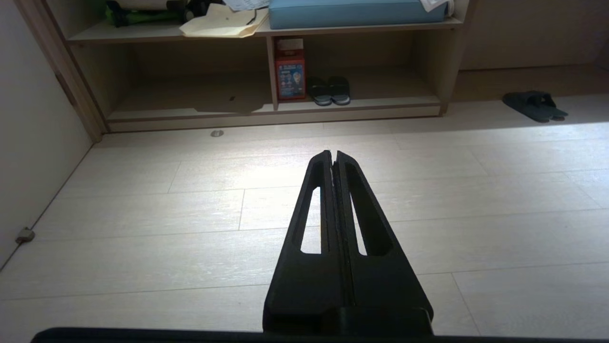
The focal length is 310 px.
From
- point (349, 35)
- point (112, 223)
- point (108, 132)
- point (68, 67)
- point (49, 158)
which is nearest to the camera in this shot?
point (112, 223)

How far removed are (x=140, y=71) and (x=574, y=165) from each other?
213.0cm

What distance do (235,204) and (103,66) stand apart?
3.174 ft

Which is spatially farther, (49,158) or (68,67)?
(68,67)

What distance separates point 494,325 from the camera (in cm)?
73.9

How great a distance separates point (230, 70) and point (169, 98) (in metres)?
0.396

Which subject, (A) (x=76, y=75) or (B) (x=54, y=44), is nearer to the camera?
(B) (x=54, y=44)

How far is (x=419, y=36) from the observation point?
5.345 ft

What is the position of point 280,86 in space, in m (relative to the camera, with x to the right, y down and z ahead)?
(-0.122, -0.415, 1.469)

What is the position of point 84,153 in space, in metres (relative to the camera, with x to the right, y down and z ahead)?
(-0.955, -0.089, 1.318)

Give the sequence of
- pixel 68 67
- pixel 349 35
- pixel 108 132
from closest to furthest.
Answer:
1. pixel 68 67
2. pixel 108 132
3. pixel 349 35

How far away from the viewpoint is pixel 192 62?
1.743 meters

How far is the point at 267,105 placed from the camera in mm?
1485

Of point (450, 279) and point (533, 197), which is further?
point (533, 197)

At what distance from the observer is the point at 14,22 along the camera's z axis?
1.029m

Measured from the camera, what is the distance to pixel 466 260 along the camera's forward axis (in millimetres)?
881

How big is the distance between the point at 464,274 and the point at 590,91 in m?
1.532

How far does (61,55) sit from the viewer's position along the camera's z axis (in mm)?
1183

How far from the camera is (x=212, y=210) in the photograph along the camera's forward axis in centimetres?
106.5

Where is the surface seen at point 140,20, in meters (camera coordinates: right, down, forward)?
(-0.725, -0.672, 1.342)

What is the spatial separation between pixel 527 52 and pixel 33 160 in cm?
250.7

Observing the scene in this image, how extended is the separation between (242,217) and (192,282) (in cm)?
25.7

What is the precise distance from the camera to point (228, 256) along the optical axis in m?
0.920
